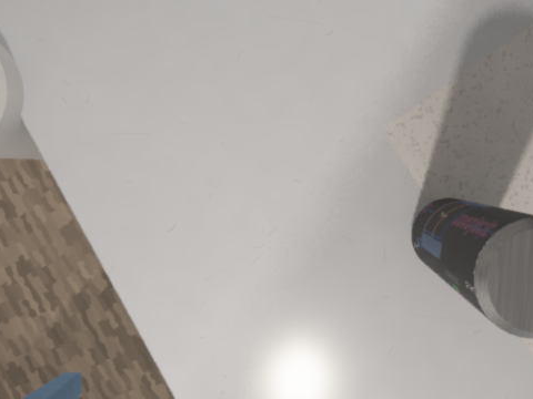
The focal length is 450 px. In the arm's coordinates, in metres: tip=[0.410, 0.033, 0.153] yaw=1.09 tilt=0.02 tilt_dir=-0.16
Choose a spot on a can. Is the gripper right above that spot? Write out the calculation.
Can: pixel (509, 264)
Where the gripper would land: (314, 238)
Error right in the picture ≈ 0.081 m
Error up in the picture ≈ 0.011 m (as if seen from straight overhead; perspective puts the point's pixel below the landing spot)
Picture right, in the arm's axes = (cos(yaw), sin(yaw)) = (cos(1.09), sin(1.09)) = (0.462, 0.887)
Picture up, in the arm's axes = (-sin(yaw), cos(yaw)) = (-0.887, 0.462)
Move = error right · picture right + error up · picture up = 0.081 · (0.462, 0.887) + 0.011 · (-0.887, 0.462) = (0.028, 0.077) m
Target = tip + move = (0.410, 0.033) + (0.028, 0.077) = (0.438, 0.110) m
Length of the move = √(0.028² + 0.077²) = 0.082 m
Lined up (within 0.02 m)? 0.082 ≥ 0.02, so no
